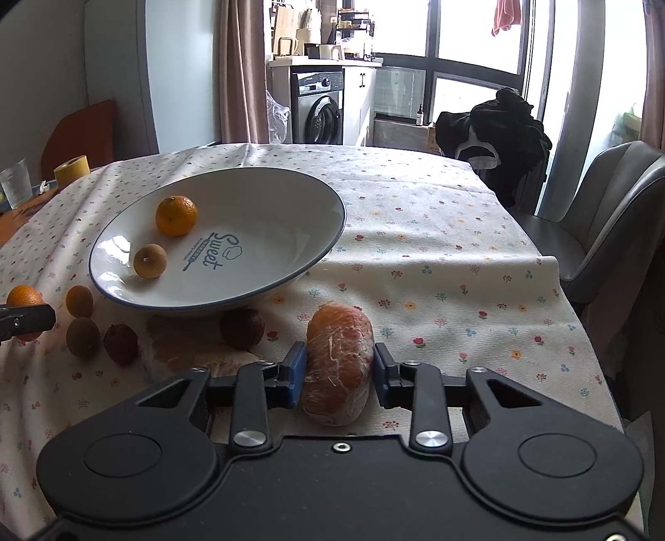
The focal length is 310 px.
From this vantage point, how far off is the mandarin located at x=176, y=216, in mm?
About 242 mm

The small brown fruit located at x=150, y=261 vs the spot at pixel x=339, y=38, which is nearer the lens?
The small brown fruit located at x=150, y=261

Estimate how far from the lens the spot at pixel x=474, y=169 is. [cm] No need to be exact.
About 107 cm

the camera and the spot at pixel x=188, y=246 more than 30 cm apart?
No

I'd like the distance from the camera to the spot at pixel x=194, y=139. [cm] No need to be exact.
About 103 cm

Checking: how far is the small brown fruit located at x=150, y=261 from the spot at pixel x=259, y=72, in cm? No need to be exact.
About 126 cm

